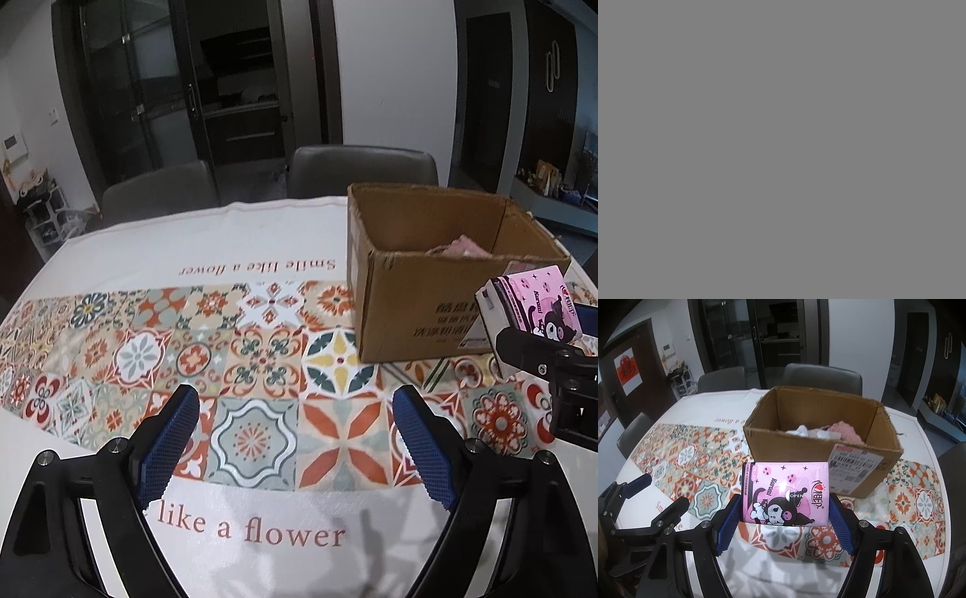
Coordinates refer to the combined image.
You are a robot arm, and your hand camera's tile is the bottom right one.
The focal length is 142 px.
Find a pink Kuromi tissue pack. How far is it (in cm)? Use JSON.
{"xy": [785, 494], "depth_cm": 10.1}
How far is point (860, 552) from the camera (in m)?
0.05
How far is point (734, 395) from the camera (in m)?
0.63
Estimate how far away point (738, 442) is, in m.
0.40
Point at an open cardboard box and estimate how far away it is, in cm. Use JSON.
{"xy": [869, 476], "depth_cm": 19.5}
